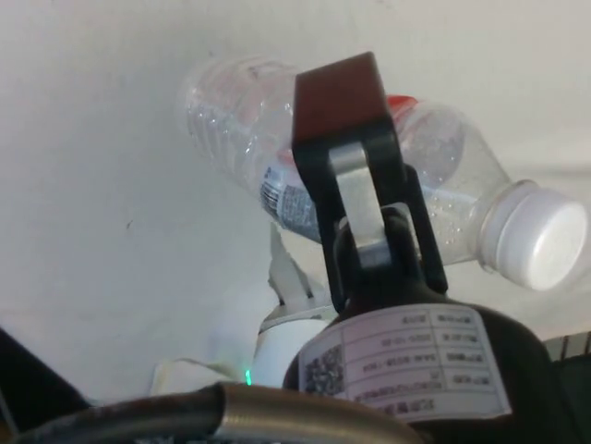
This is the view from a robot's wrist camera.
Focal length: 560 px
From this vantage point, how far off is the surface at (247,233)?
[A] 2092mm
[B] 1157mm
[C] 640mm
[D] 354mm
C
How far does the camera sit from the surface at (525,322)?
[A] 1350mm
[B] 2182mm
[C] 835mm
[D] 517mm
C
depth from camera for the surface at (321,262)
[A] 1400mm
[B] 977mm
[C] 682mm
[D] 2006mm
C
